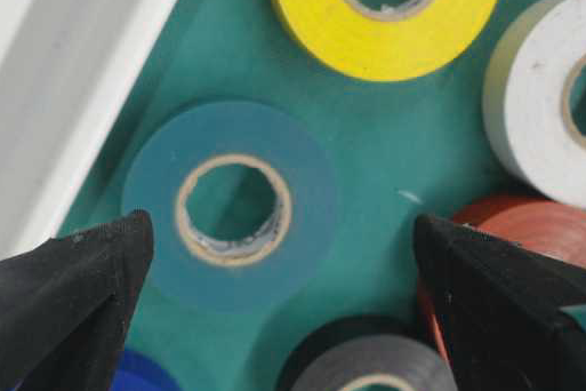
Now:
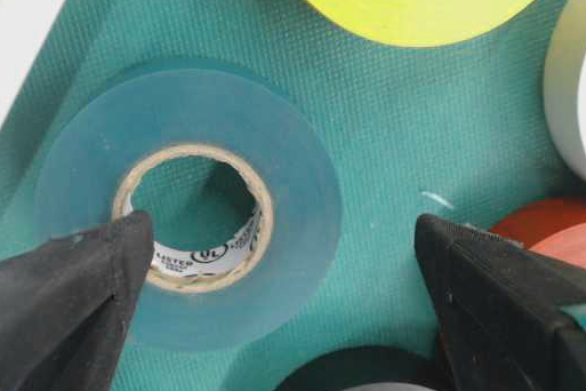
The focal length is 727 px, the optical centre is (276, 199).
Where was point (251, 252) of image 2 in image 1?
[275, 234]
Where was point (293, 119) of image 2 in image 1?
[303, 135]
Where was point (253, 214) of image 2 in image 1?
[276, 206]
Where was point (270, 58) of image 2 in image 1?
[284, 95]
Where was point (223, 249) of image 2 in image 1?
[254, 234]
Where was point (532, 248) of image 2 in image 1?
[481, 226]
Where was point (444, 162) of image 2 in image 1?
[414, 168]
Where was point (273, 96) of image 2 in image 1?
[289, 119]
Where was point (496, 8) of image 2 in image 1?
[442, 53]
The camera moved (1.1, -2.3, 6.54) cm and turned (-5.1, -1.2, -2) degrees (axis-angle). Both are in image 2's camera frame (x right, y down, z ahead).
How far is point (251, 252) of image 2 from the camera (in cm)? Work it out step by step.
Same point in image 1: (275, 234)
Lens distortion: small
Corrected for the turn = (275, 234) rotated by (5.1, 1.2, 2) degrees = (290, 169)
Disparity in y = 169 − 252 = -83 px
Pixels from centre = 169 − 199 = -30 px
Depth = (focal length × move down − pixels from centre × move ahead) ÷ disparity = (727 × (-2.3) − (-30) × 6.54) ÷ (-83) = (-1672.1 − (-196.2)) ÷ (-83) = -1475.9 ÷ (-83) = 17.8 cm
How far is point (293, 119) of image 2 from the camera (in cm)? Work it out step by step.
Same point in image 1: (303, 135)
Lens distortion: small
Corrected for the turn = (303, 135) rotated by (5.1, 1.2, 2) degrees = (322, 70)
Disparity in y = 70 − 119 = -49 px
Pixels from centre = 70 − 199 = -129 px
Depth = (focal length × move down − pixels from centre × move ahead) ÷ disparity = (727 × (-2.3) − (-129) × 6.54) ÷ (-49) = (-1672.1 − (-843.66)) ÷ (-49) = -828.44 ÷ (-49) = 16.9 cm
